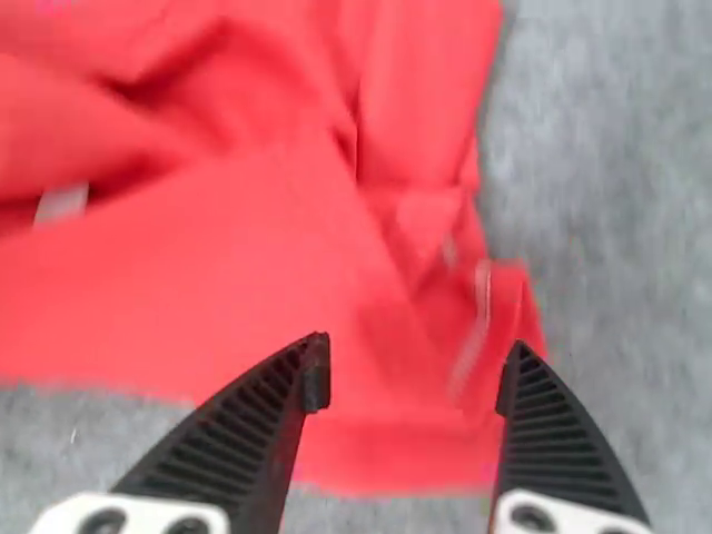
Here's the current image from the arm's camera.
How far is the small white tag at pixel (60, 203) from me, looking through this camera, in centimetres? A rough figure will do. Close to 17 centimetres.
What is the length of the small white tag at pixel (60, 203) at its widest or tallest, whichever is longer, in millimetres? Approximately 17 millimetres.
